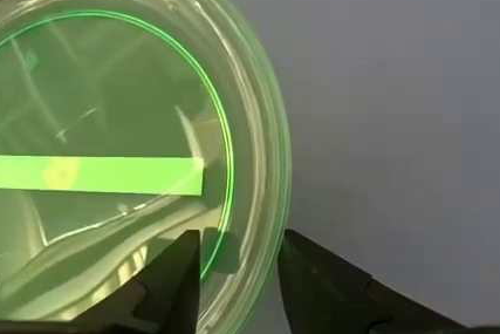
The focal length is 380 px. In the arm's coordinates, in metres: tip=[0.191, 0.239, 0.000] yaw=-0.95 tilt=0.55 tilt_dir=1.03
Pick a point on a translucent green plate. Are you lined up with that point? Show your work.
Translucent green plate: pixel (72, 152)
Spot straight below the gripper: (240, 244)
Offset right in the picture: about -0.059 m
Offset up in the picture: about 0.031 m
Picture right, in the arm's axes = (cos(yaw), sin(yaw)) = (cos(-0.95), sin(-0.95)) = (0.582, -0.813)
Picture up, in the arm's axes = (-sin(yaw), cos(yaw)) = (0.813, 0.582)
Move = offset right * picture right + offset up * picture up = -0.059 * (0.582, -0.813) + 0.031 * (0.813, 0.582) = (-0.009, 0.066) m
Target = tip + move = (0.191, 0.239) + (-0.009, 0.066) = (0.182, 0.305) m
Length of the move = sqrt((-0.009)^2 + 0.066^2) = 0.067 m
Lined up (within 0.02 m)? 0.067 >= 0.02, so no
